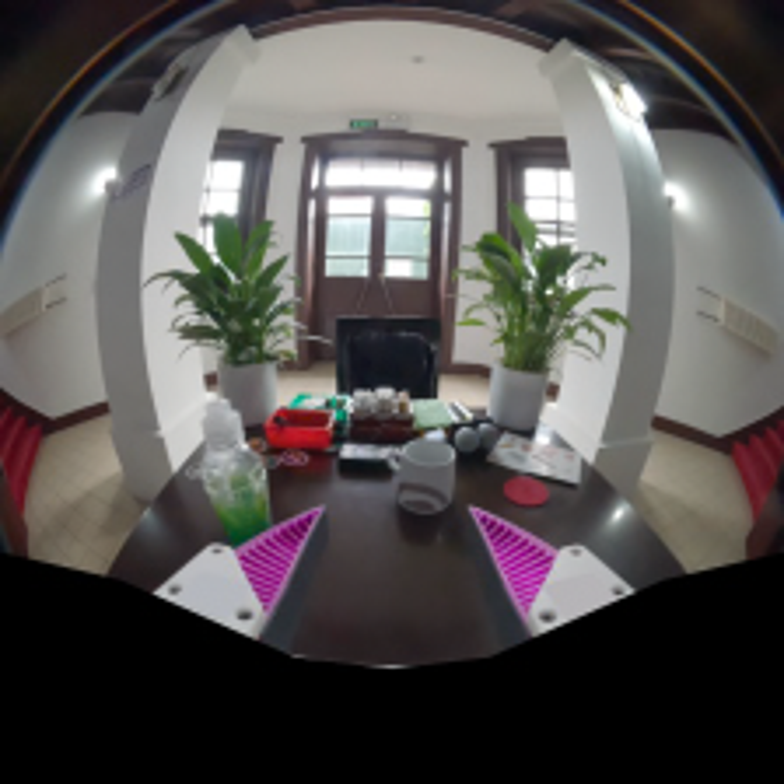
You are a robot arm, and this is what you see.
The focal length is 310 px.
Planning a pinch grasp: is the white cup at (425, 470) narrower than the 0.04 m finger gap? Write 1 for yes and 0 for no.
0
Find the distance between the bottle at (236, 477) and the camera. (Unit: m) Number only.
0.261
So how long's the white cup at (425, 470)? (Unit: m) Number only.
0.115
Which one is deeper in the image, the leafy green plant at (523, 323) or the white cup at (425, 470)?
leafy green plant
